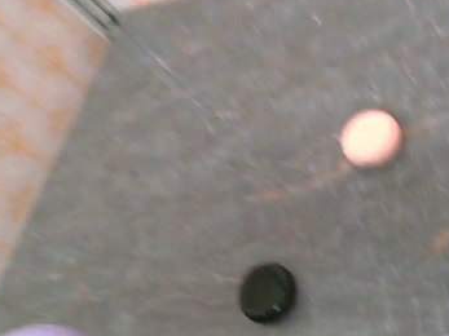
The pink puck stays where it is. Does the black disc need to be moved left or right to reach it?
1. left 2. right
2

Within the camera frame, is the pink puck situated up or down from the black disc?
1. down 2. up
2

Does the pink puck come in narrower than 2.1 centimeters?
1. No 2. Yes
1

